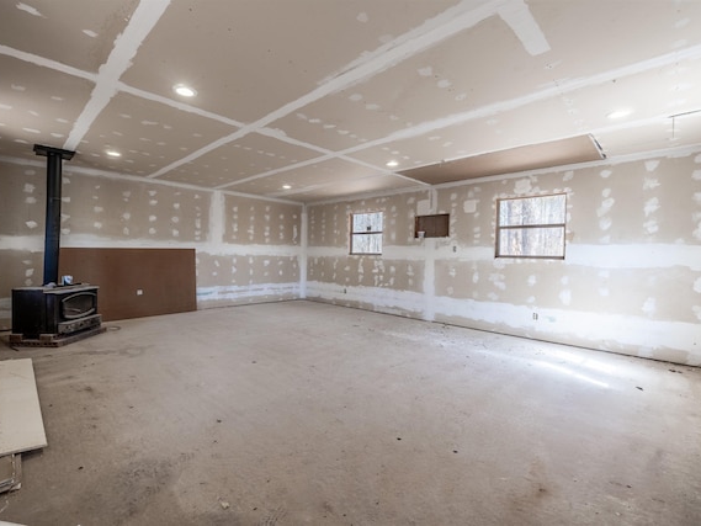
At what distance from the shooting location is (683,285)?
4313mm

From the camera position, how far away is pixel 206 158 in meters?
4.84

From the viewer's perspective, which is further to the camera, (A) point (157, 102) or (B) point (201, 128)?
(B) point (201, 128)

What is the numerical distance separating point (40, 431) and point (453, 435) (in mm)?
2843

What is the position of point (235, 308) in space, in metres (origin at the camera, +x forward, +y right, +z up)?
(7.48, -2.70, -1.06)

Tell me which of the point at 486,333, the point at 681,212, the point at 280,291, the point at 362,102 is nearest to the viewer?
the point at 362,102

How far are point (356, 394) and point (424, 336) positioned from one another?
8.47ft

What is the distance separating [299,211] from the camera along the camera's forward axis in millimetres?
9168

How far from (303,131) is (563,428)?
12.2 ft

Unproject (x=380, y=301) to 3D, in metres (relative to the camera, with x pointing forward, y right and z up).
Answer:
(7.53, 0.66, -0.88)

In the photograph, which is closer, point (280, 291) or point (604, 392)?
point (604, 392)

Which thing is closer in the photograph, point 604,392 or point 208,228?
point 604,392

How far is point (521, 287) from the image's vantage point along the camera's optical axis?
5.54 m

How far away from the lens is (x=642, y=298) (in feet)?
15.0

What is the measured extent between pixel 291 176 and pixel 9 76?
382 centimetres

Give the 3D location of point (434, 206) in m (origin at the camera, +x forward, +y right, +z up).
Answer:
(6.63, 1.67, 1.14)

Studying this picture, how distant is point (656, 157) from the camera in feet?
14.6

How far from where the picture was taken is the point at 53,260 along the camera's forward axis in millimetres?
4606

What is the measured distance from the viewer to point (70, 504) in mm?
1582

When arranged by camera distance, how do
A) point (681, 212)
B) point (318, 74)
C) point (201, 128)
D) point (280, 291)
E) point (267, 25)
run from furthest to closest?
1. point (280, 291)
2. point (681, 212)
3. point (201, 128)
4. point (318, 74)
5. point (267, 25)

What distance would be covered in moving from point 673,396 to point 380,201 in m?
5.61

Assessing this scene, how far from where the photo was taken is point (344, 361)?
3983mm

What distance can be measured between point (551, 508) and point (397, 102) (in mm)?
3097
